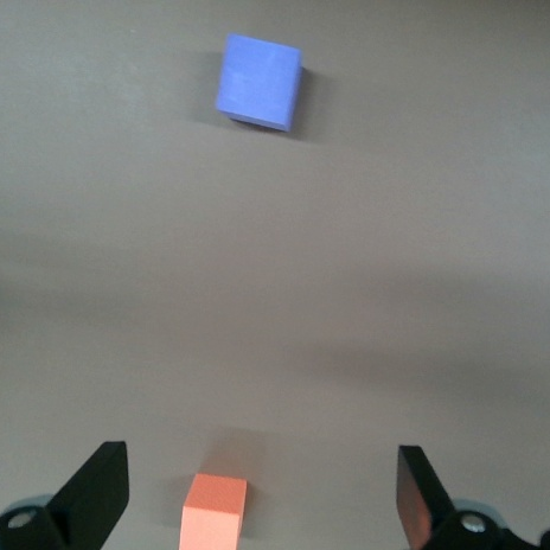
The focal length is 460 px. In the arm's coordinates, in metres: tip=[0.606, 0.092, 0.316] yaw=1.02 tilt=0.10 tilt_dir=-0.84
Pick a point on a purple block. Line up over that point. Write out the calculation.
Purple block: pixel (260, 81)
Spot straight below the gripper: (292, 278)
Gap right in the image ≈ -0.023 m
Gap up in the image ≈ 0.177 m
Image right, in the arm's axes = (cos(yaw), sin(yaw)) = (cos(1.02), sin(1.02)) = (0.523, 0.852)
Image up, in the arm's axes = (-sin(yaw), cos(yaw)) = (-0.852, 0.523)
Move = gap right * image right + gap up * image up = -0.023 * (0.523, 0.852) + 0.177 * (-0.852, 0.523) = (-0.163, 0.073) m
Target = tip + move = (0.606, 0.092) + (-0.163, 0.073) = (0.443, 0.165) m
Length of the move = sqrt((-0.163)^2 + 0.073^2) = 0.179 m
Lined up before moving (within 0.02 m)? 0.179 >= 0.02, so no
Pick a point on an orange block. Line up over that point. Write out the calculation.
Orange block: pixel (212, 516)
Spot straight below the gripper: (292, 278)
Gap right in the image ≈ -0.085 m
Gap up in the image ≈ -0.244 m
Image right, in the arm's axes = (cos(yaw), sin(yaw)) = (cos(1.02), sin(1.02)) = (0.523, 0.852)
Image up, in the arm's axes = (-sin(yaw), cos(yaw)) = (-0.852, 0.523)
Move = gap right * image right + gap up * image up = -0.085 * (0.523, 0.852) + (-0.244) * (-0.852, 0.523) = (0.163, -0.200) m
Target = tip + move = (0.606, 0.092) + (0.163, -0.200) = (0.769, -0.108) m
Length of the move = sqrt(0.163^2 + (-0.200)^2) = 0.258 m
Lined up before moving (within 0.02 m)? 0.258 >= 0.02, so no
